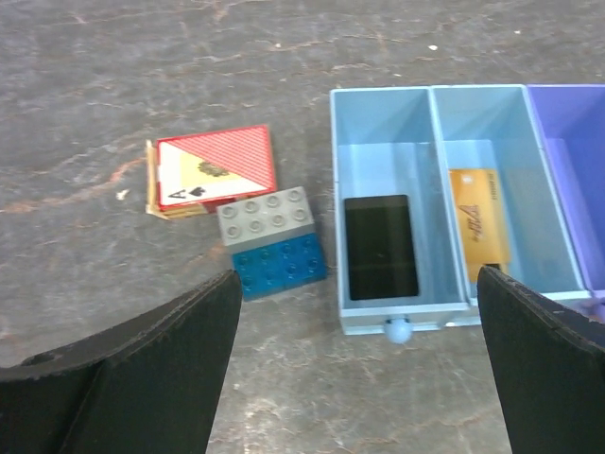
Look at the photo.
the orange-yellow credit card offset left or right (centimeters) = right: 10
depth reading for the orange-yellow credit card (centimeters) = 35
